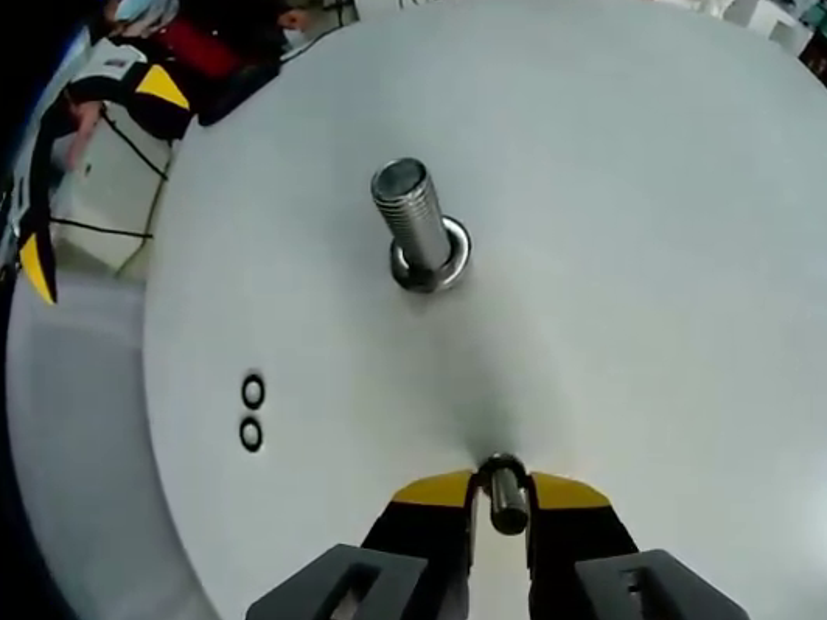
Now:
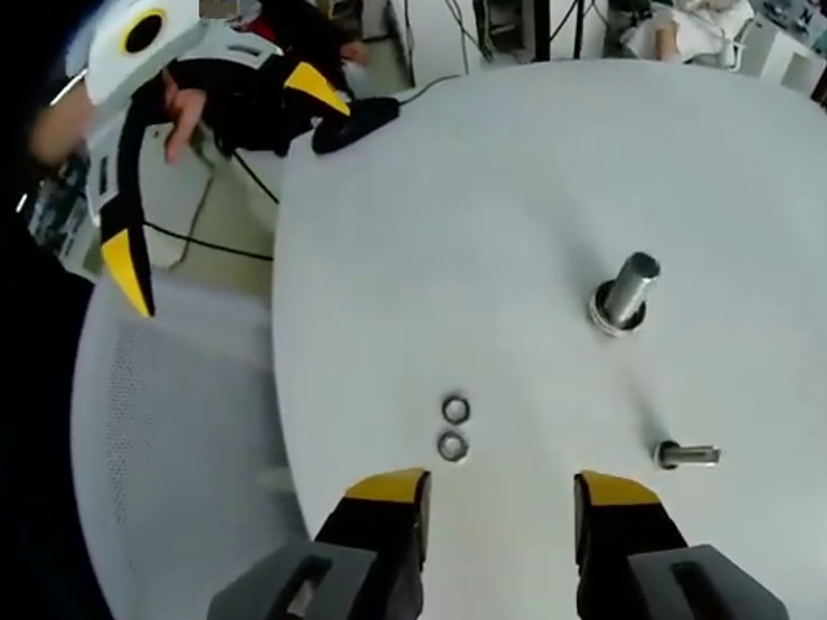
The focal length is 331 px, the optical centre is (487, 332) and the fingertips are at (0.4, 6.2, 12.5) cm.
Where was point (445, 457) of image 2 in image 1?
[247, 445]
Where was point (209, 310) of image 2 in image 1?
[97, 298]
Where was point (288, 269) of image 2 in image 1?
[165, 250]
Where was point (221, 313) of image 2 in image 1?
[110, 297]
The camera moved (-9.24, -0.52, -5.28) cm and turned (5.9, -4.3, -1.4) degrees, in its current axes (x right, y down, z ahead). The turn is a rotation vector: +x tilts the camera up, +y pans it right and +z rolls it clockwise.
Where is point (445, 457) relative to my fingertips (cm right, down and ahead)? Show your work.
Same point in image 1: (247, 445)
Lens distortion: too large to triangulate
Depth: about 19.1 cm
Right of the camera: about -2.5 cm
Down from the camera: about 7.6 cm
Offset = (right, down, depth) - fingertips = (-2.5, 7.6, 19.1) - (0.4, 6.2, 12.5) = (-2.9, 1.4, 6.6) cm
Would the fingertips close on that exact spot? no
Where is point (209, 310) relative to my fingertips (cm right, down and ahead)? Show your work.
Same point in image 1: (97, 298)
Lens distortion: too large to triangulate
Depth: about 19.9 cm
Right of the camera: about -22.8 cm
Down from the camera: about -1.8 cm
Offset = (right, down, depth) - fingertips = (-22.8, -1.8, 19.9) - (0.4, 6.2, 12.5) = (-23.2, -8.0, 7.4) cm
Would the fingertips close on that exact spot? no
